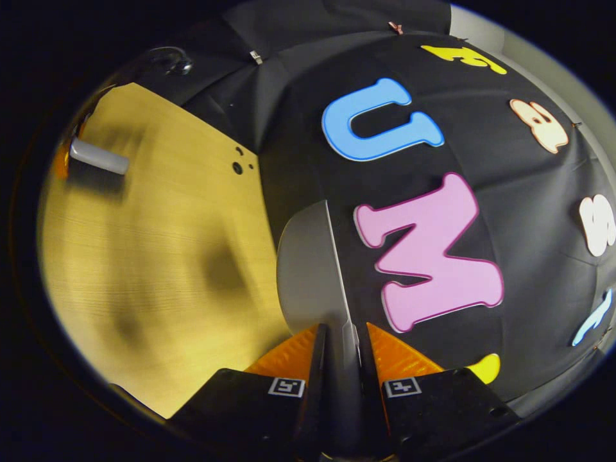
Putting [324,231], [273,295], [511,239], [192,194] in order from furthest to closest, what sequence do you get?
[273,295] > [192,194] > [511,239] > [324,231]

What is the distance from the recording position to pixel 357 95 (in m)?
0.51

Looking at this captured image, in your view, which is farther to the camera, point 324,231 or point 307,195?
point 307,195

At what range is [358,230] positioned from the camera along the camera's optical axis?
510 mm

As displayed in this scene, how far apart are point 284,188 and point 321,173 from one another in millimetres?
162

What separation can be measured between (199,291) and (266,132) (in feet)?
2.41

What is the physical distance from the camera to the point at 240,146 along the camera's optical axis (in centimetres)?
75.5

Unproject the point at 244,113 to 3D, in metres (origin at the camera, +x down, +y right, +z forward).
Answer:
(-0.605, -0.315, 0.771)

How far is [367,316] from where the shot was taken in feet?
1.53

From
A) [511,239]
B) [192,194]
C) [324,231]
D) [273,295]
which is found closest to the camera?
[324,231]

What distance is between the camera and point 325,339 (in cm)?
11.7

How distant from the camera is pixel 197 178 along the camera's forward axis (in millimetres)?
486

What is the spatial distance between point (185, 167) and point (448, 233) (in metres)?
0.67

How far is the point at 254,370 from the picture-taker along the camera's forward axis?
0.252 ft

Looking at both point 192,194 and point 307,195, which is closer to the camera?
point 192,194

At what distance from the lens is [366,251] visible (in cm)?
49.2

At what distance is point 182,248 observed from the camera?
38.2 cm

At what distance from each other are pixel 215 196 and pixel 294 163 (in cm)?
29.3

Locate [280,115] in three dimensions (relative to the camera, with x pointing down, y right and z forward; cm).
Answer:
(-53.0, -13.4, 71.7)

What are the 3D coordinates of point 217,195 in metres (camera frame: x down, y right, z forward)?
(-0.116, -0.267, 0.551)

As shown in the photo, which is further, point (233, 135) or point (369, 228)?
point (233, 135)

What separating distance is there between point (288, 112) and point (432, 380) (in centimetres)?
88.7

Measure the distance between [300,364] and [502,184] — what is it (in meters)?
0.56
